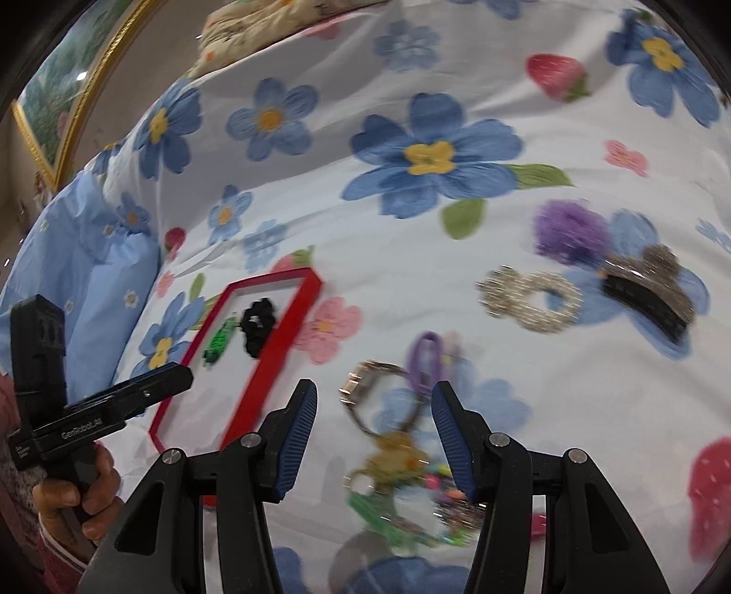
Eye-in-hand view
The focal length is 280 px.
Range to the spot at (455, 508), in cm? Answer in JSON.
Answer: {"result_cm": 14.0}
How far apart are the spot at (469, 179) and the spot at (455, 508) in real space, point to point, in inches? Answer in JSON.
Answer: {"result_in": 14.1}
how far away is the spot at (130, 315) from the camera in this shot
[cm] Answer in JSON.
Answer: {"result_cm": 55.0}
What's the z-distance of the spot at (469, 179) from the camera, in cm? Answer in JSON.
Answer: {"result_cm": 32.3}
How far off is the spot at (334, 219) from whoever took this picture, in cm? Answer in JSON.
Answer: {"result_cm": 39.0}
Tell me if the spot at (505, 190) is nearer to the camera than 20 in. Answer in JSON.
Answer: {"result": true}
